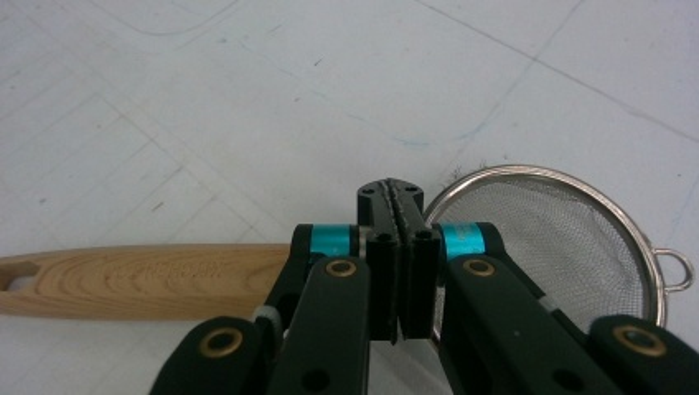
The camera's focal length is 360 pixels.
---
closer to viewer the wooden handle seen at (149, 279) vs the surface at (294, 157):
the wooden handle seen at (149, 279)
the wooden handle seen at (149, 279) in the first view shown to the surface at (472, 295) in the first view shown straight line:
0.087 m
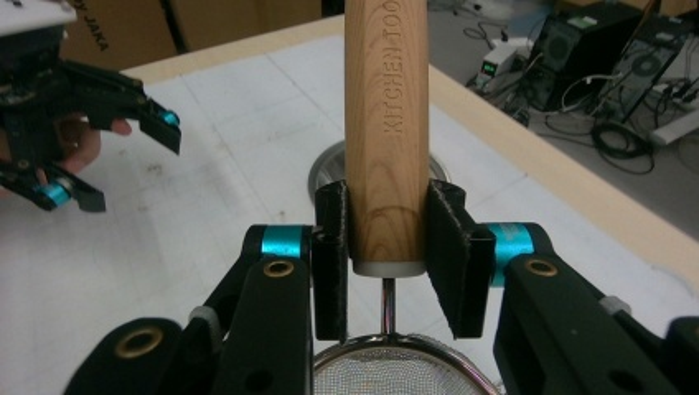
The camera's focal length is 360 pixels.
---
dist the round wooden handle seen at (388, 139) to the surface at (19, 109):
0.285 m
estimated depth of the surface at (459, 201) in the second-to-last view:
0.105 m
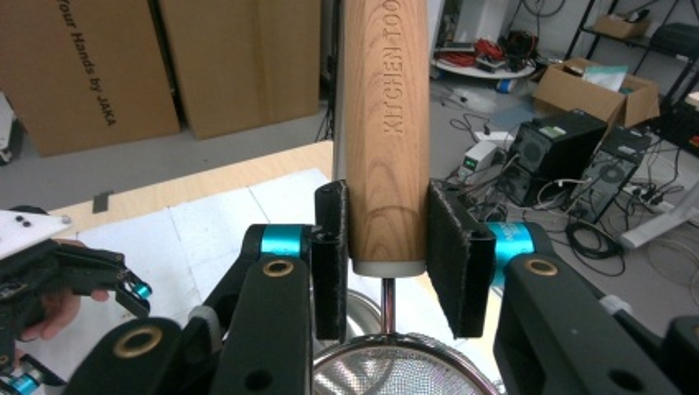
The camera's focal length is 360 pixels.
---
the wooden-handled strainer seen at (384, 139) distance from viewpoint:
0.098 m
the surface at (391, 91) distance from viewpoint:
0.098 m
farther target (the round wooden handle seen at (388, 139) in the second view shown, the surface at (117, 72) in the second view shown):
the surface at (117, 72) in the second view shown
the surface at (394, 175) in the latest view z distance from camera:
0.098 m
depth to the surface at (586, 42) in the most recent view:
2.683 m
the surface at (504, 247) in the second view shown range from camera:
0.076 m
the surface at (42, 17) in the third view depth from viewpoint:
1.409 m
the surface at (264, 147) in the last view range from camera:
1.942 m
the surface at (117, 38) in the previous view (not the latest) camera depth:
1.654 m
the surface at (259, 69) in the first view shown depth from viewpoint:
0.158 m
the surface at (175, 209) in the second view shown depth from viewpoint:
0.348 m
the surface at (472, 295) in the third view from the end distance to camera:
0.062 m
